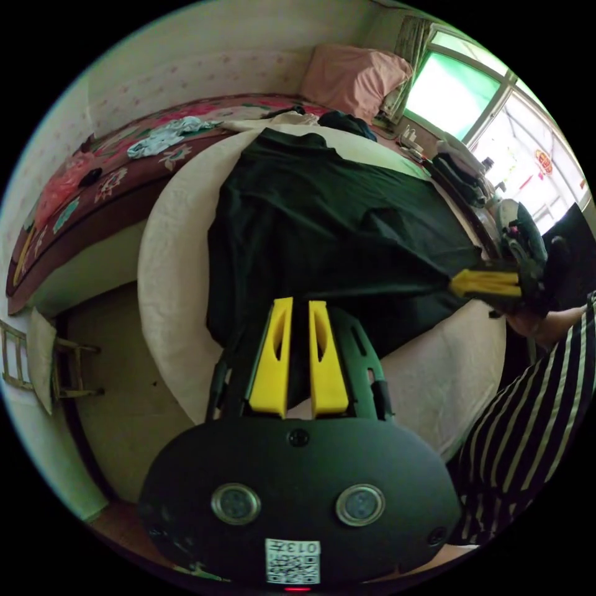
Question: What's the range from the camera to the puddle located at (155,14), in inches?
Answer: Puddle not visible

Question: Locate the black t-shirt with one point.
Answer: (329,230)

Question: round white-covered table visible? Yes or no?
Answer: Yes

